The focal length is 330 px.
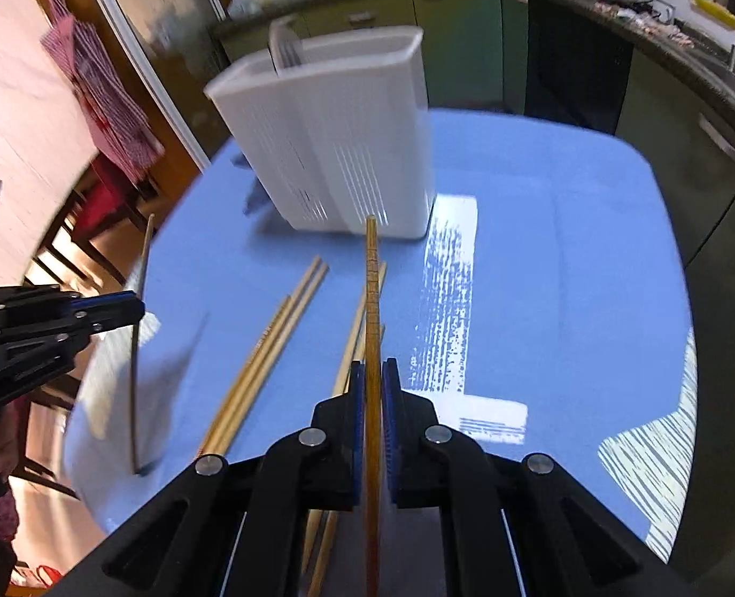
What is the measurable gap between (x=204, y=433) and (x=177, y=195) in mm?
1344

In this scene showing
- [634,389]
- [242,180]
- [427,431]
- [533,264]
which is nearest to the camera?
[427,431]

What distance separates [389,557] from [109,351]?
0.351 meters

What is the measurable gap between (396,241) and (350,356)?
105 millimetres

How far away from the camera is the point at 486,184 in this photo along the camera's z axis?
0.938ft

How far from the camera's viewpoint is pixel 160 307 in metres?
0.302

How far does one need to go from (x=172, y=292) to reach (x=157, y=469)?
18.3cm

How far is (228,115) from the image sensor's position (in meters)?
0.187

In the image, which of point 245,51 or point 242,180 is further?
point 245,51

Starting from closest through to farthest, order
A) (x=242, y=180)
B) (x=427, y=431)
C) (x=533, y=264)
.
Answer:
1. (x=427, y=431)
2. (x=533, y=264)
3. (x=242, y=180)

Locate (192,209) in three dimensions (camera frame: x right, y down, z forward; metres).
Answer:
(-0.227, -0.114, 0.374)

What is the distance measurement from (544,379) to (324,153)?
0.698ft

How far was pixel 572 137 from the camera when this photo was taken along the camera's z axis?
0.984 ft

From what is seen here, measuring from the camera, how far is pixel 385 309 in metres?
0.245

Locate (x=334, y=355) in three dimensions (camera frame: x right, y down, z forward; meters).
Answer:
(-0.024, 0.041, 0.236)

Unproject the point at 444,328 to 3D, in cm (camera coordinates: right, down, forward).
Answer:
(5.4, 2.1, 22.8)

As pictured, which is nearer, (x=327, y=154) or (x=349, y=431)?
(x=349, y=431)

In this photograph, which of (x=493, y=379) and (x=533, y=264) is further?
(x=533, y=264)

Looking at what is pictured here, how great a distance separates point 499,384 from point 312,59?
26.3 centimetres

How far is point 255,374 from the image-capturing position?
237 mm

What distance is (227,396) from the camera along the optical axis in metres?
0.234

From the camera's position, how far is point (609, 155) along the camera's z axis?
10.87 inches

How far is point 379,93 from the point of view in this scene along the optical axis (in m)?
0.153
